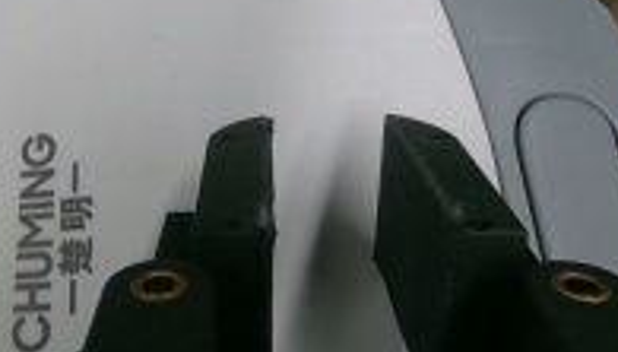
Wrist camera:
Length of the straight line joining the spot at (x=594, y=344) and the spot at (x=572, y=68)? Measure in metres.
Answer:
0.086 metres
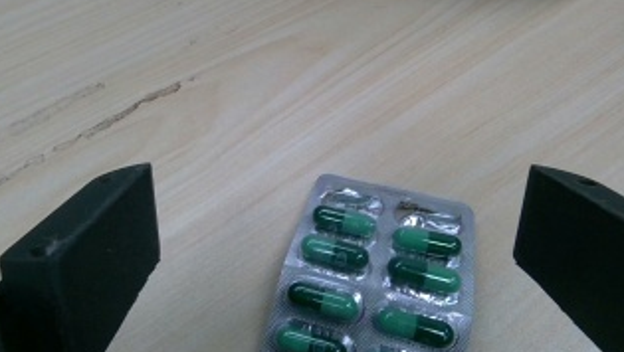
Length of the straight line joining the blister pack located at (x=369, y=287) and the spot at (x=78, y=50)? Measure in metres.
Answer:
0.185 metres
